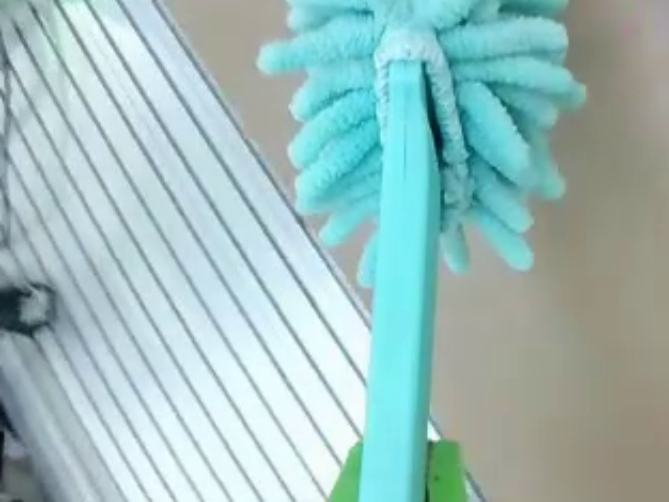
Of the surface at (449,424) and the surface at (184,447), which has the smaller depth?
surface at (449,424)
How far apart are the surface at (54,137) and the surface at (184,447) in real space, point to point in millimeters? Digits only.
308
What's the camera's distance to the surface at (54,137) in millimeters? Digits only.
689
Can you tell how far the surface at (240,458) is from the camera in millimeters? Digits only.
647
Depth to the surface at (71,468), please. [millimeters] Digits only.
739
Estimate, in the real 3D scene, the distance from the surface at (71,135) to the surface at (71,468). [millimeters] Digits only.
332
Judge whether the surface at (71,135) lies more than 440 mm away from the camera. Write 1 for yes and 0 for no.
1
